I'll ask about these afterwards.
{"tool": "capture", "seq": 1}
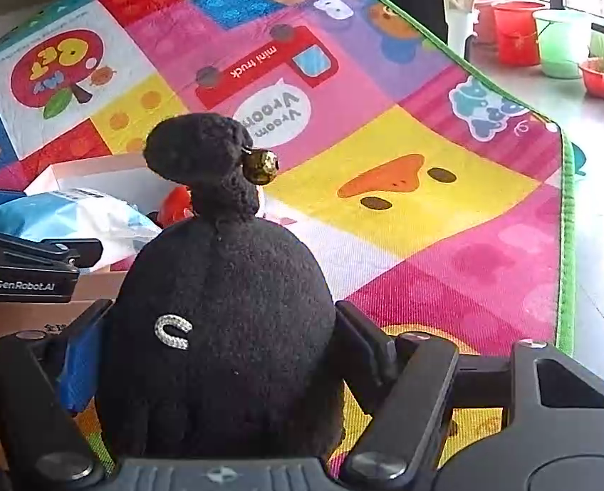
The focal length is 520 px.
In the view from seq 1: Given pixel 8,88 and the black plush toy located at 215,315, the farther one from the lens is pixel 8,88.
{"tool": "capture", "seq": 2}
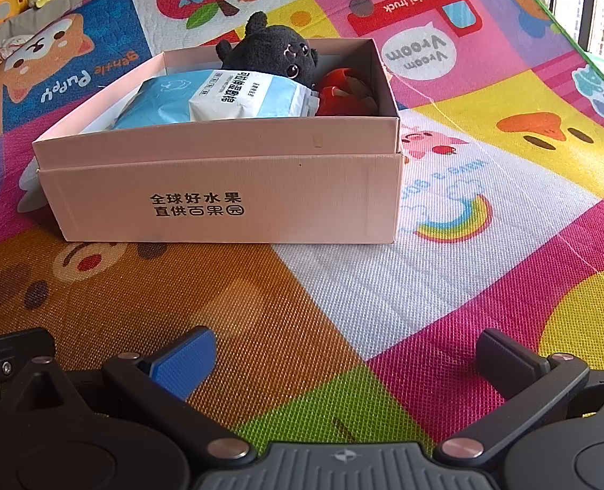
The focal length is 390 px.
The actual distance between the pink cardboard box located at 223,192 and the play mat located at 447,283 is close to 11 cm.
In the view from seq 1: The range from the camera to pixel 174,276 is 11 cm.
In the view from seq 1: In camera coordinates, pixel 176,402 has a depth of 10 cm.
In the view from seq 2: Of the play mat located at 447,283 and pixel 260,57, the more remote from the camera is pixel 260,57.
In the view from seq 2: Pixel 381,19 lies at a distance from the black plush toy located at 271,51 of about 22 cm.
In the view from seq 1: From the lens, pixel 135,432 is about 10 cm away.
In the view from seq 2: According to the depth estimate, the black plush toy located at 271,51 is 24 cm from the camera.
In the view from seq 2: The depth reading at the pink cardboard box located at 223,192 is 19 cm.
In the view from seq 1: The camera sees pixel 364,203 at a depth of 46 cm.
